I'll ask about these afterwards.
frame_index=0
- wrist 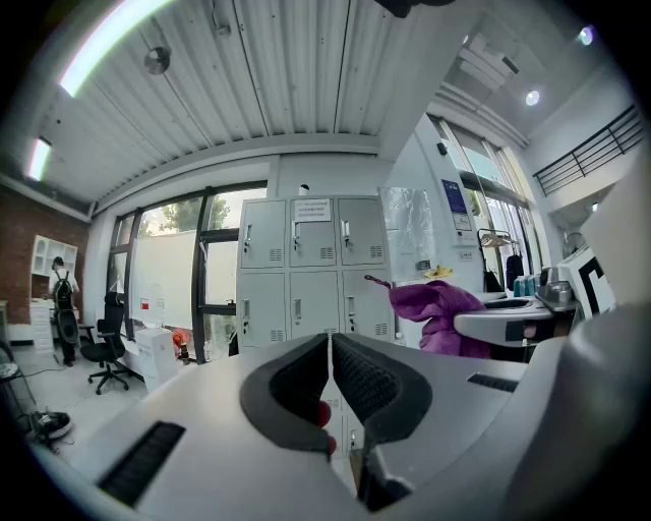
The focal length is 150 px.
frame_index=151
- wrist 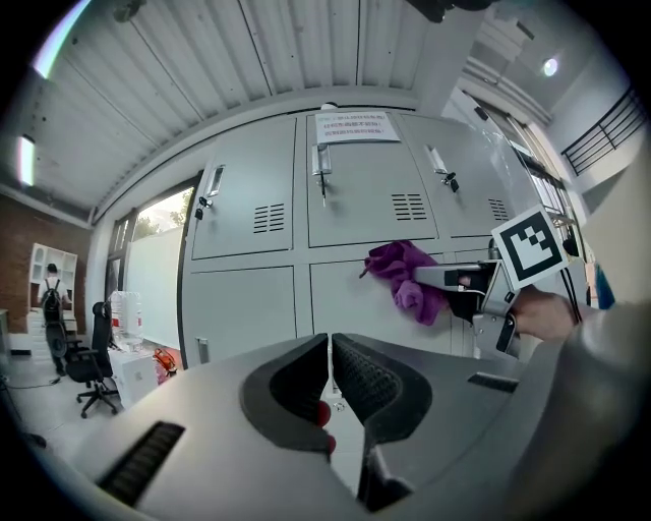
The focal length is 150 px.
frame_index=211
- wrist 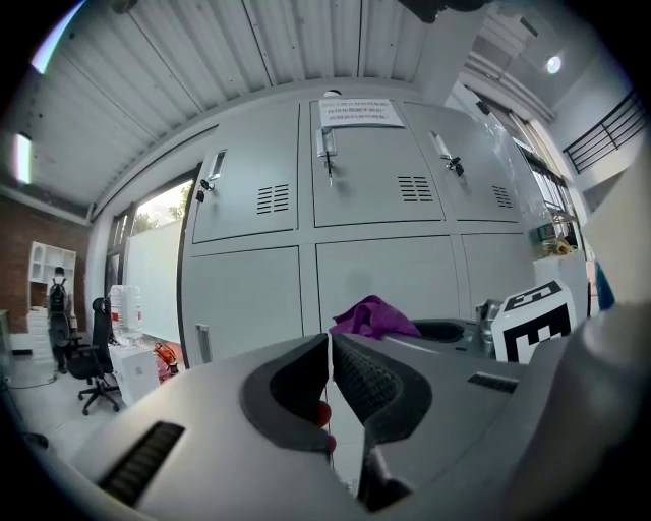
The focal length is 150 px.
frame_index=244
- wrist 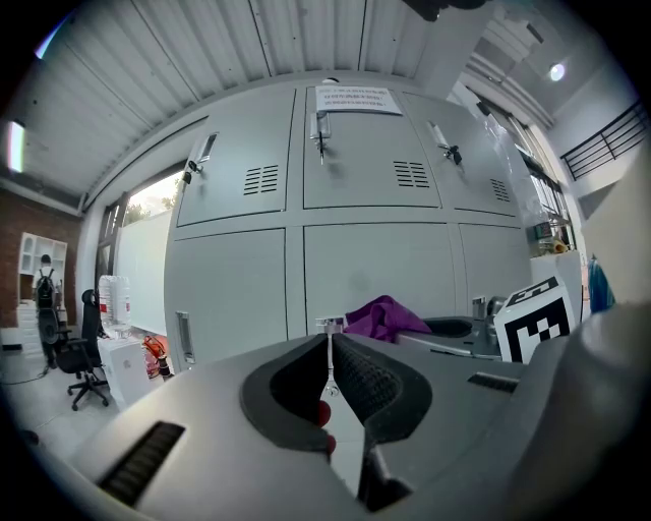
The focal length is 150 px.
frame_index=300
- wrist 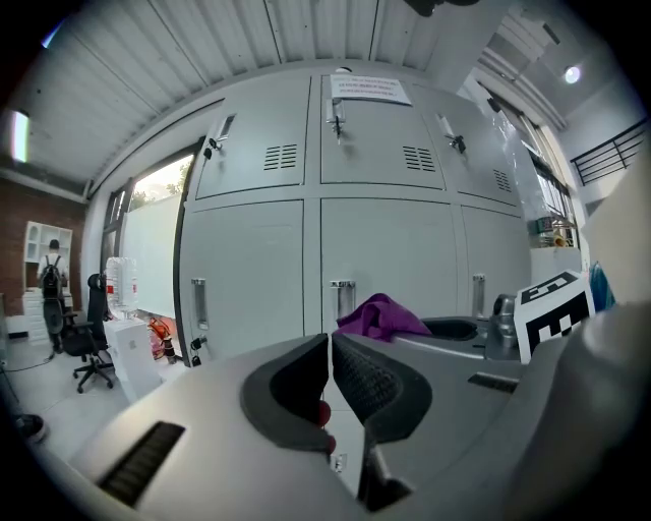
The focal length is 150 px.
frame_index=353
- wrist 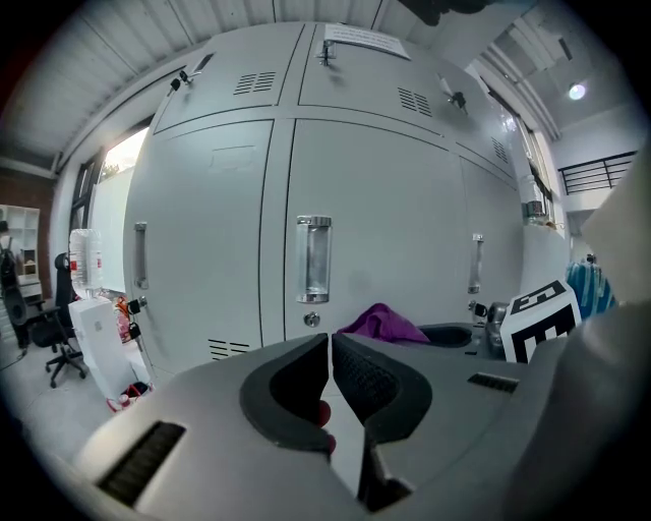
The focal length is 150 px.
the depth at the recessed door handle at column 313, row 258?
Roughly 0.18 metres from the viewpoint.
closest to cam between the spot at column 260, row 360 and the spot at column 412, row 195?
That's the spot at column 260, row 360.
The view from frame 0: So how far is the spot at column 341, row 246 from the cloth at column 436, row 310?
roughly 0.73 metres
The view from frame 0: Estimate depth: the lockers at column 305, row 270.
Depth: 0.84 metres.
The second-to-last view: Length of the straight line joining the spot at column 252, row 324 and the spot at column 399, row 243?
About 0.30 metres, straight-line.
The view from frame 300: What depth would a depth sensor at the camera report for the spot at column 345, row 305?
It's about 0.25 metres away.
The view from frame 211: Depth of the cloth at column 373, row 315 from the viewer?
The cloth at column 373, row 315 sits about 0.17 metres away.
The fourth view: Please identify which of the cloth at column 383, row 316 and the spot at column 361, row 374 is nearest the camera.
Pretty sure it's the spot at column 361, row 374.
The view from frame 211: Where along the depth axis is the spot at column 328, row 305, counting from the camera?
It's about 0.25 metres away.
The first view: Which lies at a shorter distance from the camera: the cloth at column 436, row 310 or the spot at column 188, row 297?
The cloth at column 436, row 310.
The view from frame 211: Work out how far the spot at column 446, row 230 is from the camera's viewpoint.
Roughly 0.25 metres.
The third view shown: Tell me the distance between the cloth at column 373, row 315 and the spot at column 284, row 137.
Around 0.42 metres.
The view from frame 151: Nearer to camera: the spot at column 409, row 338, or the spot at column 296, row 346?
I'd say the spot at column 296, row 346.
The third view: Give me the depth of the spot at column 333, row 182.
I'd say 0.28 metres.
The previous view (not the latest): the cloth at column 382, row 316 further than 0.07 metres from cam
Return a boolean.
True
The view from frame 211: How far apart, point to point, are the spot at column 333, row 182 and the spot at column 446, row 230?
Roughly 0.24 metres in a straight line.
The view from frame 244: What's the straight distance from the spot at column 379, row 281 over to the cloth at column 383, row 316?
It comes to 0.06 metres.
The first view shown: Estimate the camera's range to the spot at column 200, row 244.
I'd estimate 1.48 metres.
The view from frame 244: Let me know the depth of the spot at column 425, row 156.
Looks like 0.26 metres.
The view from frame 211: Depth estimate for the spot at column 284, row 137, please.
I'd say 0.31 metres.
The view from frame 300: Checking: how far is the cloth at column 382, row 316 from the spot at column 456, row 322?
Best guess: 0.10 metres.
